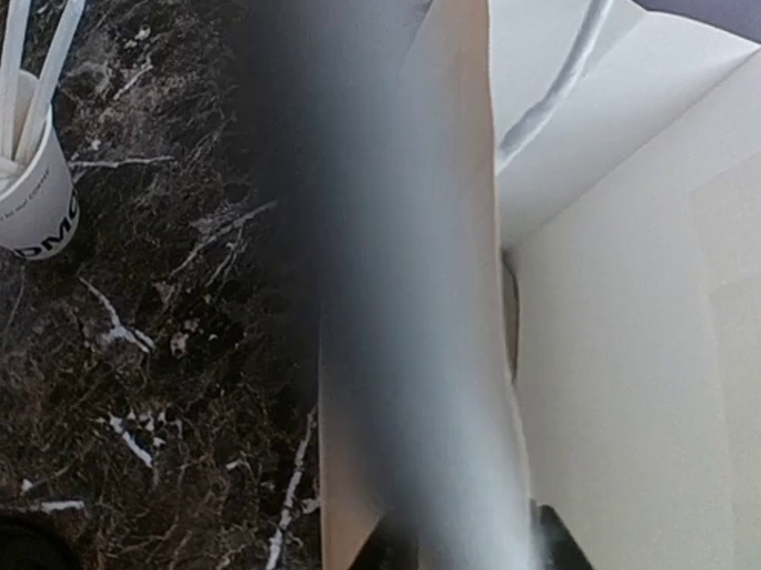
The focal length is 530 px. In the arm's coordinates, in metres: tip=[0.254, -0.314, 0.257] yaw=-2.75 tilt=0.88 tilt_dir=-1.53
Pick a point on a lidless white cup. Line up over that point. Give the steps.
Lidless white cup: at (33, 218)
Where the gripper would land: (318, 478)
Gap right in the image ~ -0.185 m
Gap up in the image ~ 0.122 m
Image right, in the arm's axes = (cos(yaw), sin(yaw)) = (cos(-2.75), sin(-2.75)) = (-0.924, -0.382)
Image up, in the arm's axes = (-sin(yaw), cos(yaw)) = (0.382, -0.924)
Move = gap right * image right + gap up * image up = -0.185 * (-0.924, -0.382) + 0.122 * (0.382, -0.924) = (0.218, -0.042) m
New position = tip + move = (0.254, -0.314) + (0.218, -0.042) = (0.472, -0.356) m
Length of the move = sqrt(0.218**2 + (-0.042)**2) = 0.222 m
Already lined up (within 0.02 m)? 0.222 >= 0.02, so no
